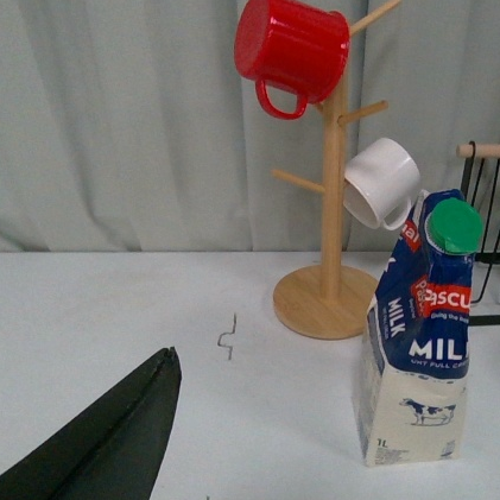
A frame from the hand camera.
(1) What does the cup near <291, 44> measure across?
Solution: 0.087 m
